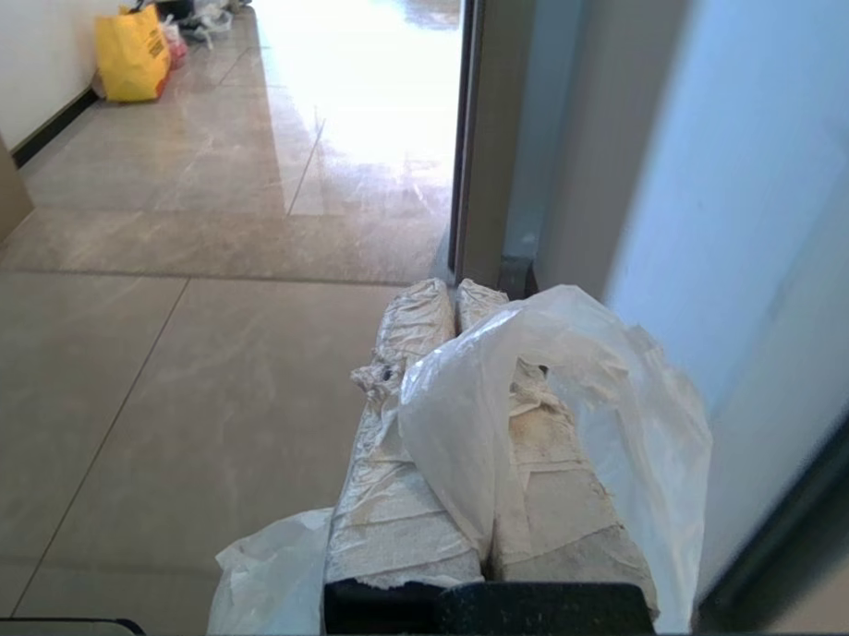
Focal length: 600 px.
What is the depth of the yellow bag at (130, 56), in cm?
195.4
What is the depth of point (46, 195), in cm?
148.5
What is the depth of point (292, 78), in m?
2.10
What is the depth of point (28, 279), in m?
1.23
